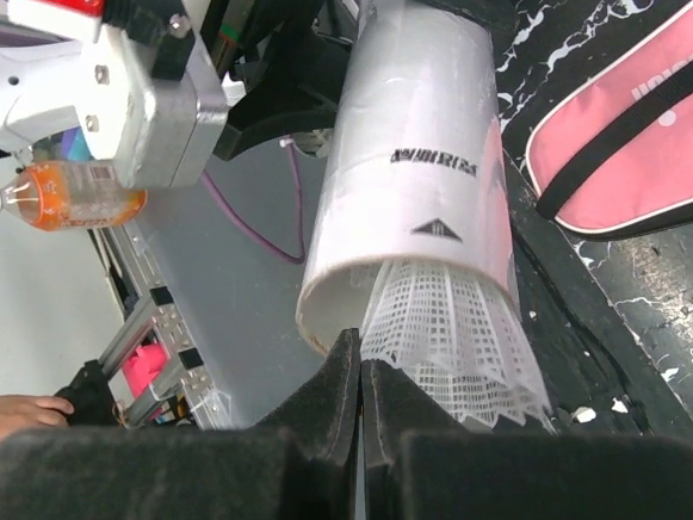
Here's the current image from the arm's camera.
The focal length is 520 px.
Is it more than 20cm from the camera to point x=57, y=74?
yes
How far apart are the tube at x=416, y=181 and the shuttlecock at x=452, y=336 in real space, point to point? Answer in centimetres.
That's roughly 4.6cm.
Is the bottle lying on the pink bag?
No, it's away from the bag.
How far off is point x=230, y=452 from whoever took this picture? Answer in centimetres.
3.3cm or so.
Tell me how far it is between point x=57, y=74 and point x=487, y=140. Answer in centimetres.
About 34.3cm.
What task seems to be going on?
A shuttlecock is being put into or taken out of a tube.
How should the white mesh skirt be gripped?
Gently, so it isn't crushed.
